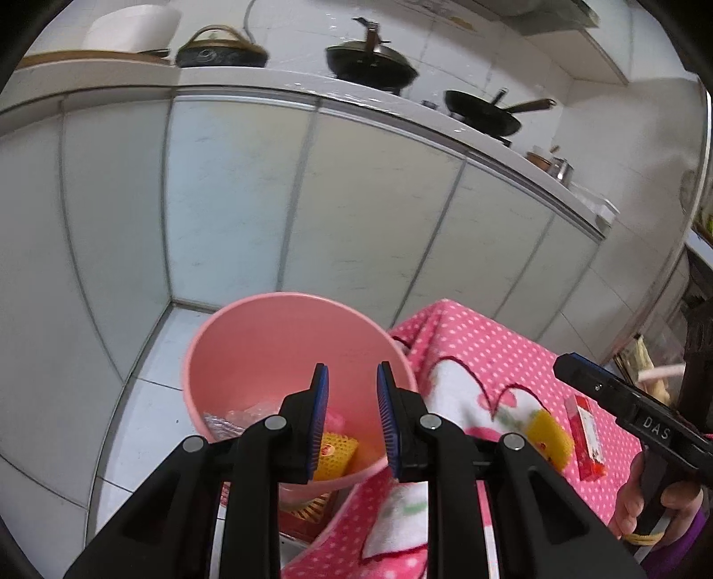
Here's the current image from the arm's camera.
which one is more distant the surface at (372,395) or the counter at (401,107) The counter at (401,107), by depth.
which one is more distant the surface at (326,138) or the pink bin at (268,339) The surface at (326,138), by depth.
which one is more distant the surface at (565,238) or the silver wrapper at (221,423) The surface at (565,238), by depth.
